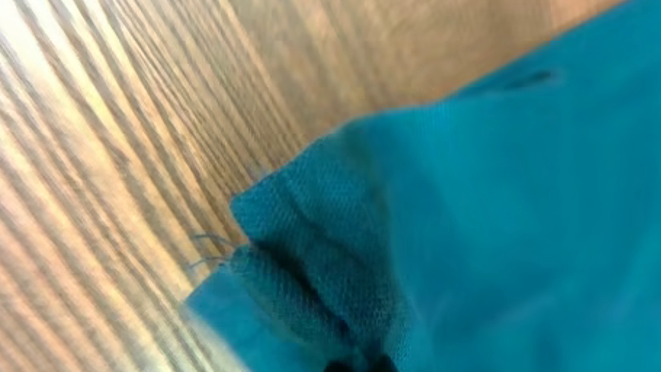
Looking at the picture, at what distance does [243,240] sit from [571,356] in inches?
5.99

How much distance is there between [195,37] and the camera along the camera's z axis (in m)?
0.129

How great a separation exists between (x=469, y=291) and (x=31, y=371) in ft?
0.489

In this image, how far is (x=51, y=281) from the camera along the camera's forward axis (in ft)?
0.465

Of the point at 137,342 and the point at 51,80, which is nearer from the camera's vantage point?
the point at 51,80

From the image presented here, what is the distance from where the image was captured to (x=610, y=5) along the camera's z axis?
153mm

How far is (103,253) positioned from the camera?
14.2 centimetres

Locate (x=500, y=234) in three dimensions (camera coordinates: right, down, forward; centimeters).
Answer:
(6.3, 1.8, 16.9)

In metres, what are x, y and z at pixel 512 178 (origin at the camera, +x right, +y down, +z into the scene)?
(0.065, -0.003, 0.163)

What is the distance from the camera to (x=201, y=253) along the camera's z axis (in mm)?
149

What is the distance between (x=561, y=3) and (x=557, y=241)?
3.37 inches

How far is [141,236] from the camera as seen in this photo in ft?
0.470

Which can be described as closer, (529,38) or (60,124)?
(60,124)

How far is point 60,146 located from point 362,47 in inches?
3.42

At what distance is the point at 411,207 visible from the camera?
0.158 meters

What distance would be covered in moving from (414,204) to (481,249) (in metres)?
0.034

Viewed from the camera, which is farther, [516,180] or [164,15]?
[516,180]

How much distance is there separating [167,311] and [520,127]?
132 mm

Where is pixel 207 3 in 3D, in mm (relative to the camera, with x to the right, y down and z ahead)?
(-32, -47, 127)

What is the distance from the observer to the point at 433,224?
0.162 metres

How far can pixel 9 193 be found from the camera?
0.132 meters
